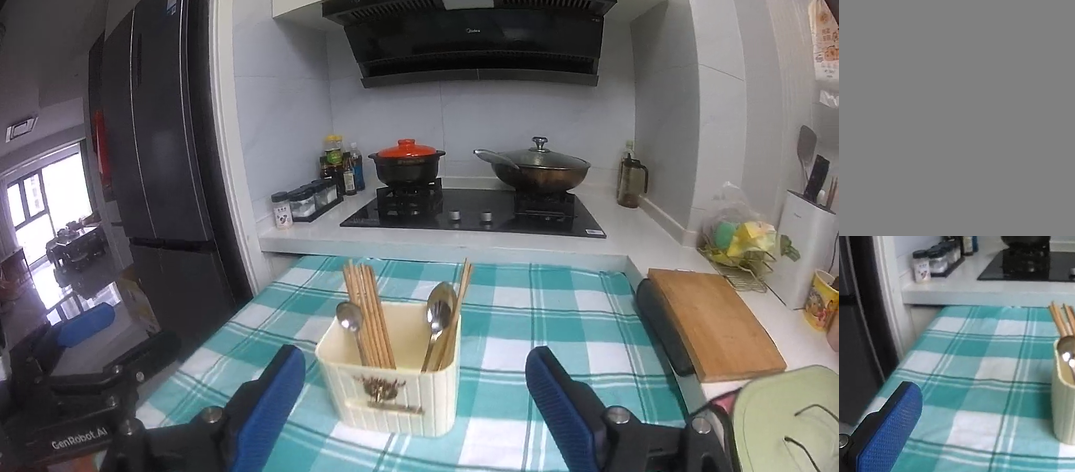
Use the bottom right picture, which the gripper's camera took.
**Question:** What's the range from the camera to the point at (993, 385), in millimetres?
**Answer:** 514 millimetres.

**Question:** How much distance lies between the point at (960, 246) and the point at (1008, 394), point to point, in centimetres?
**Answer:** 87 centimetres.

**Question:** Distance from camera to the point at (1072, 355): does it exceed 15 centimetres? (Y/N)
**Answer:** Y.

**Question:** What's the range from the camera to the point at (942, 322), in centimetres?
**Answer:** 76 centimetres.

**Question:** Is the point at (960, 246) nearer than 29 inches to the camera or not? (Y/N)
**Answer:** N.

